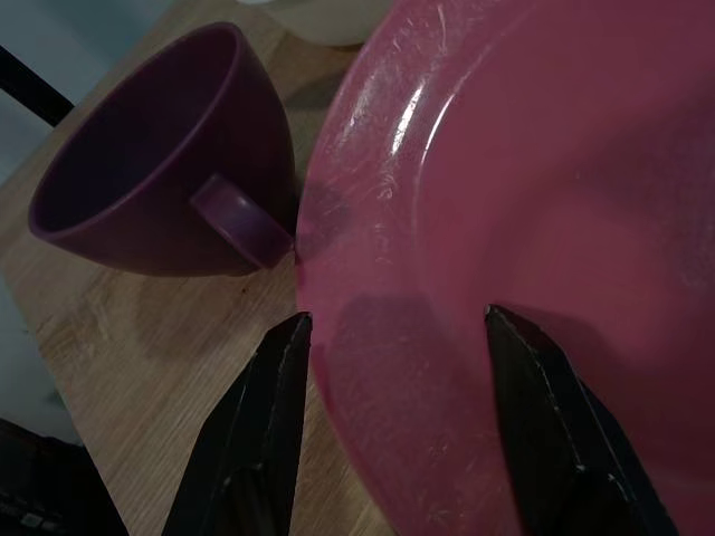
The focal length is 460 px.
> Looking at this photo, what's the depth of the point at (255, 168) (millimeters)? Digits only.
156
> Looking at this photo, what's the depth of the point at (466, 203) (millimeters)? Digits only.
130
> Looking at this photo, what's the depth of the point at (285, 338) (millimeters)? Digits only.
93
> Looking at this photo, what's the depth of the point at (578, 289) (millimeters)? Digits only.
105
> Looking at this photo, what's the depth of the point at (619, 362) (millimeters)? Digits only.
94
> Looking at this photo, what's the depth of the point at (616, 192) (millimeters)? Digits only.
108
